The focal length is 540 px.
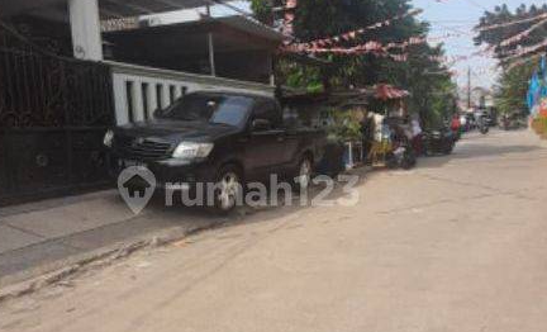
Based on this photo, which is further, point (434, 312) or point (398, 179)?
point (398, 179)

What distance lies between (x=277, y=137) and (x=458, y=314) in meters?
5.62

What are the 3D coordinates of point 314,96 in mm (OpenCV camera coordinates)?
(1069, -1815, 14441)

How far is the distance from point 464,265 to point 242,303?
2.18m

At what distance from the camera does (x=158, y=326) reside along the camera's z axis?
3628 mm

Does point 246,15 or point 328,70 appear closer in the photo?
point 246,15

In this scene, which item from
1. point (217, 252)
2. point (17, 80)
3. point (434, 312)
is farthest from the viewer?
point (17, 80)

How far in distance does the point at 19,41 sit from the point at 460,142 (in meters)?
27.9

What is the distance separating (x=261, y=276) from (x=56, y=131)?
4513 millimetres

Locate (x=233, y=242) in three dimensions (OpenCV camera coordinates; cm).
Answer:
(-47, 90, 626)

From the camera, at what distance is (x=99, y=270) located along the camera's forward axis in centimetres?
521

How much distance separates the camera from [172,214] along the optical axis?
7334 millimetres

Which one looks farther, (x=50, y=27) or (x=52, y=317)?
(x=50, y=27)

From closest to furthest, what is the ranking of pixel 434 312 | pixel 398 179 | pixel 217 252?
pixel 434 312, pixel 217 252, pixel 398 179

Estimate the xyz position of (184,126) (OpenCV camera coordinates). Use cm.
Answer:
(-126, -56, 755)

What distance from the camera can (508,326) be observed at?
3490mm

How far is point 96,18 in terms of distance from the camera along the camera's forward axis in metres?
9.05

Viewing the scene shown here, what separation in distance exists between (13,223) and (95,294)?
2.29m

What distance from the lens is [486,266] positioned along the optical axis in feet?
16.2

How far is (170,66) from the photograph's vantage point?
15378mm

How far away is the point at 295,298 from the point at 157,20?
14.5 m

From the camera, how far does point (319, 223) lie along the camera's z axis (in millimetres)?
7260

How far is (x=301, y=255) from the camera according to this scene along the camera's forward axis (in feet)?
18.1
